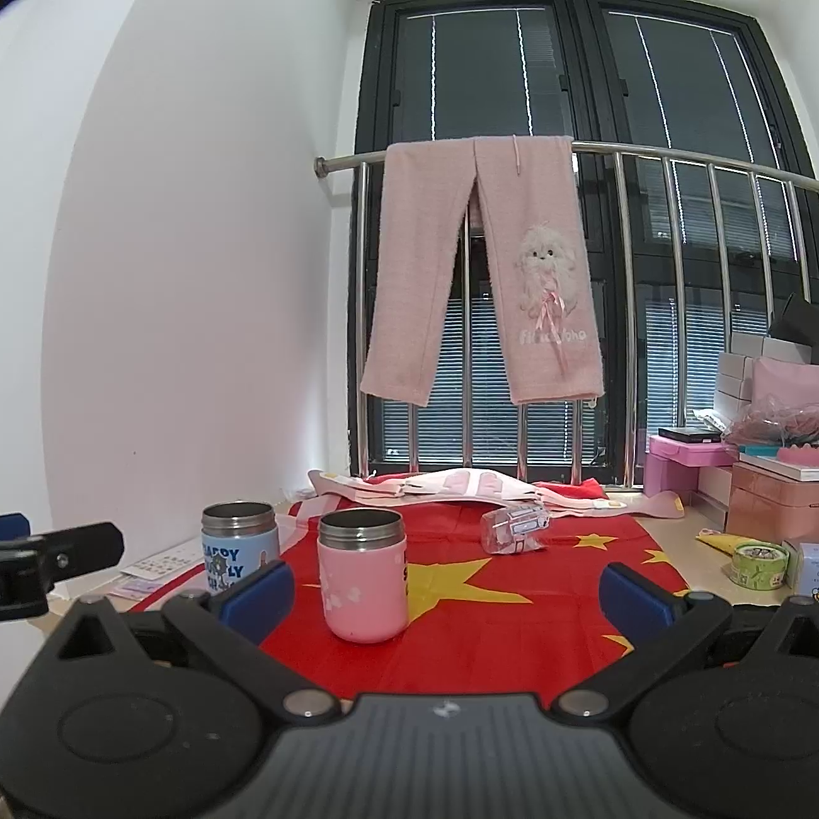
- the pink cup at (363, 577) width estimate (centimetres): 8
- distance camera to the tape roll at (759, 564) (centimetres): 47
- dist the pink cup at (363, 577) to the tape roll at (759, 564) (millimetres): 459
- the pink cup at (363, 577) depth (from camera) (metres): 0.39
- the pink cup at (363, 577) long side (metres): 0.13
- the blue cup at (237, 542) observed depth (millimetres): 414
